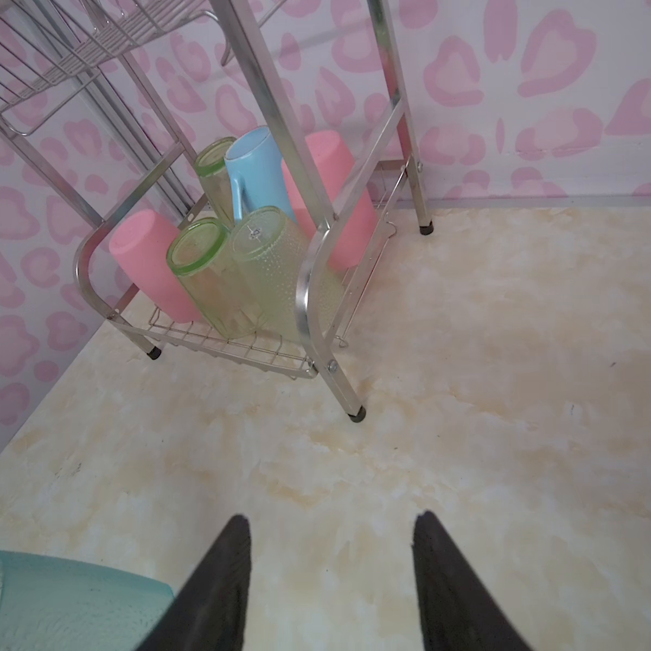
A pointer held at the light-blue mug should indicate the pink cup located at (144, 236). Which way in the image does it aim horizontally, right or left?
left

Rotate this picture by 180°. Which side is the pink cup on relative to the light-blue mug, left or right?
right

